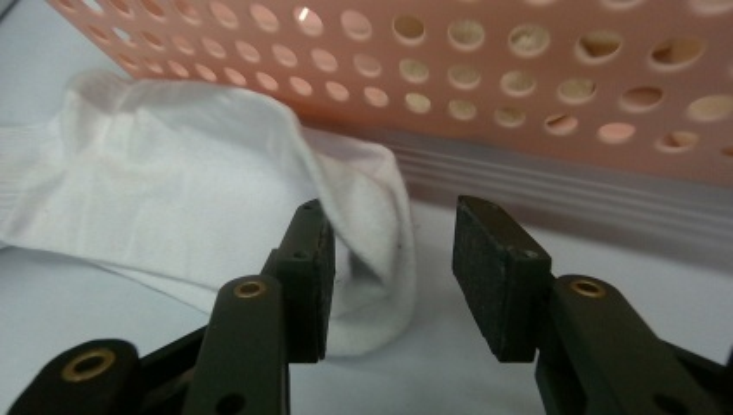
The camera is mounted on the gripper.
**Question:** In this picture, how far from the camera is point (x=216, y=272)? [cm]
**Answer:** approx. 12.7 centimetres

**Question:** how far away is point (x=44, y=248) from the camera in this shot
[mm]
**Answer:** approx. 153 millimetres

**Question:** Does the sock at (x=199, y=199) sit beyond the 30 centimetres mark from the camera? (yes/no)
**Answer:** no

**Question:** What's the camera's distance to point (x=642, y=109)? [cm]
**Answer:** approx. 10.0 centimetres

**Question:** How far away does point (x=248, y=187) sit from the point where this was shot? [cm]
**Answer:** approx. 14.6 centimetres

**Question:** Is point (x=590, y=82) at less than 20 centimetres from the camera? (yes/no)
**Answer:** yes

